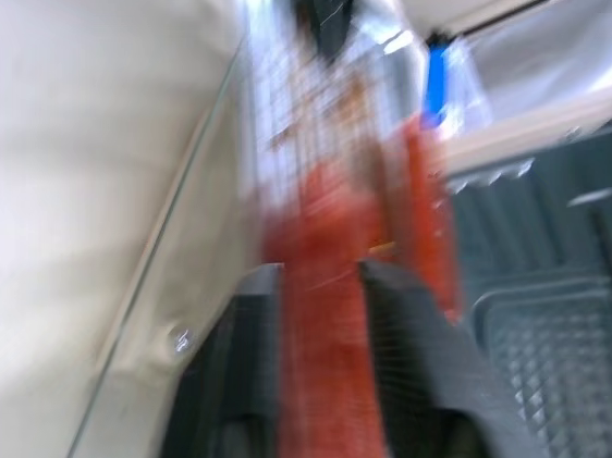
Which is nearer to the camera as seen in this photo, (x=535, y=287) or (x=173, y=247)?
(x=173, y=247)

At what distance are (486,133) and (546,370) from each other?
206mm

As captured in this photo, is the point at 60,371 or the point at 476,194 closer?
the point at 60,371

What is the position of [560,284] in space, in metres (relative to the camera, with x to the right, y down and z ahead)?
(0.211, 0.046, 0.355)

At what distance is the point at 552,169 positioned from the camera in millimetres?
283

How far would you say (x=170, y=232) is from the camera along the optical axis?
0.205 meters

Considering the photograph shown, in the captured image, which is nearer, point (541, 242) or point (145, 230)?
point (145, 230)

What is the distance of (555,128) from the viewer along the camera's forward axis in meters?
0.267

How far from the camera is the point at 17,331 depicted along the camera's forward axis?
0.144 meters

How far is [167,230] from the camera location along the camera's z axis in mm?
204

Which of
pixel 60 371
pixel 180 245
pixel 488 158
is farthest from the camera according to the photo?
pixel 488 158

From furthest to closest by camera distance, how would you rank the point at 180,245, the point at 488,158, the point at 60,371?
the point at 488,158
the point at 180,245
the point at 60,371

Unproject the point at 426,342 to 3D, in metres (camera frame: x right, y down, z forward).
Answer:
(0.019, 0.018, 0.067)

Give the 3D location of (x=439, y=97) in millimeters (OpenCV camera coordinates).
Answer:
(130, -128, 421)

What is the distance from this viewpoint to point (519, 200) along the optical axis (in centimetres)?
31.2

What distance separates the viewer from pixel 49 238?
6.36 inches

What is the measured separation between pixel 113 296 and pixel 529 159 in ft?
0.854

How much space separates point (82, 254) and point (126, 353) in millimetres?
44

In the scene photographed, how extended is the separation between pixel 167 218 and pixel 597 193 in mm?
272

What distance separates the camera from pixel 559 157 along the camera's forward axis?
0.900 ft

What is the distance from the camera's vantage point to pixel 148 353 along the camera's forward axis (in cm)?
17.9

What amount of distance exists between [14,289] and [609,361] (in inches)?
15.33

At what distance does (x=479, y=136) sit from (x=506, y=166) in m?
0.028
